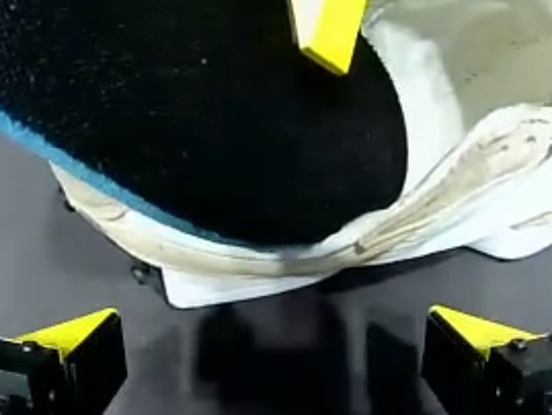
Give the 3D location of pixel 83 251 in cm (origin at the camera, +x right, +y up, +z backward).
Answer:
(-9.7, -2.4, -20.3)

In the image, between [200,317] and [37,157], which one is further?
[37,157]

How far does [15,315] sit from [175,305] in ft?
0.312

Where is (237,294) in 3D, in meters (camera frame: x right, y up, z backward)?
(-0.016, -0.037, -0.181)

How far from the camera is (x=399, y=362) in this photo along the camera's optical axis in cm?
17.5

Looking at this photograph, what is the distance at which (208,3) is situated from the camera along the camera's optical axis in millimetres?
73

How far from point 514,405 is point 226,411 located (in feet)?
0.444

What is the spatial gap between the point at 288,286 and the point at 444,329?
0.083m

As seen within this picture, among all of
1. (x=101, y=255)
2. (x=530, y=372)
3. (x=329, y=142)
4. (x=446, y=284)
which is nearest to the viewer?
(x=530, y=372)

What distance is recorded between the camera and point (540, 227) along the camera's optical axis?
0.159m

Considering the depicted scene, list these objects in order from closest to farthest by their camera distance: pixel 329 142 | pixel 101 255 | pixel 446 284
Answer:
pixel 329 142, pixel 446 284, pixel 101 255

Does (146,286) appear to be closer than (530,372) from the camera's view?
No

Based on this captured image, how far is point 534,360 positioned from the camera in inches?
2.87

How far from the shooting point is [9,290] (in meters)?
0.202

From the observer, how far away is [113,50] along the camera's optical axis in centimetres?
5.8

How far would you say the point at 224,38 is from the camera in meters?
0.076

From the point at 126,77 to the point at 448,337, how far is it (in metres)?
0.098

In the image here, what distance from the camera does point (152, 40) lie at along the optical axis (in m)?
0.064

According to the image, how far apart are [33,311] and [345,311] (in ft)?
0.512

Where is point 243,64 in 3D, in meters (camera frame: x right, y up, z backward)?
(-0.006, 0.027, -0.080)

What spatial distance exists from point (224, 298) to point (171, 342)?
3.4cm

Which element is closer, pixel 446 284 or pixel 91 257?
pixel 446 284

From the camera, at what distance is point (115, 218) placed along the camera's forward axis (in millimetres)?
113
